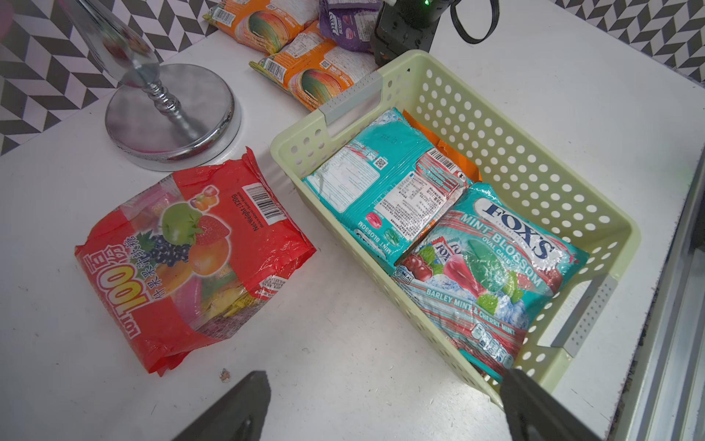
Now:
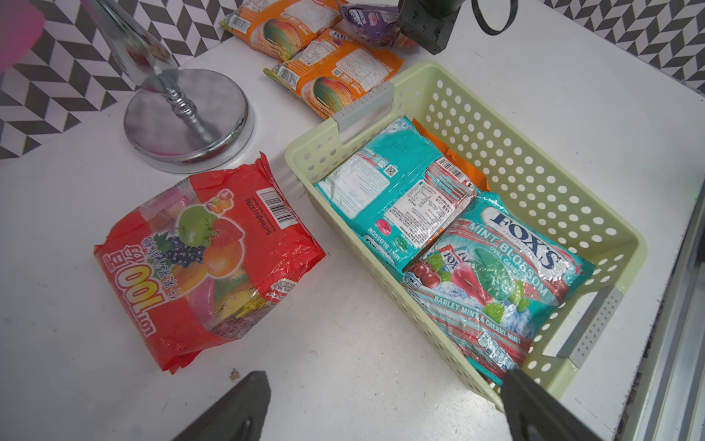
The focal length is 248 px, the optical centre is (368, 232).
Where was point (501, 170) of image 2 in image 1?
[493, 160]
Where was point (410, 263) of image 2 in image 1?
[402, 256]
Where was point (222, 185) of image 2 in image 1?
[207, 181]
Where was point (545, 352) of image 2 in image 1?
[540, 342]
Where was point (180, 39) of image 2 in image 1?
[163, 33]
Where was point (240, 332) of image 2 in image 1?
[229, 332]
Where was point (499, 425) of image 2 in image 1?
[495, 417]
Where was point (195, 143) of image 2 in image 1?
[180, 139]
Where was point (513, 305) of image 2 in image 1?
[507, 296]
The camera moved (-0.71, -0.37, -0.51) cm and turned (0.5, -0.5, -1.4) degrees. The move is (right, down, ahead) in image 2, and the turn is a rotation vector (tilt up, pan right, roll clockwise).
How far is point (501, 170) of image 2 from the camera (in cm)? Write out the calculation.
In image 1: (493, 160)
Lens distortion: small
Corrected for the turn = (493, 160) rotated by (-0.5, 0.5, 1.4) degrees = (497, 165)
Disparity in y = 165 - 170 = -5 px, too small to triangulate
Depth ≈ 29.9 cm
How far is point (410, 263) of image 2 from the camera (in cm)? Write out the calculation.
In image 1: (402, 256)
Lens distortion: small
Corrected for the turn = (402, 256) rotated by (-0.5, 0.5, 1.4) degrees = (404, 259)
Disparity in x = 404 - 410 = -6 px, too small to triangulate
Depth ≈ 26.1 cm
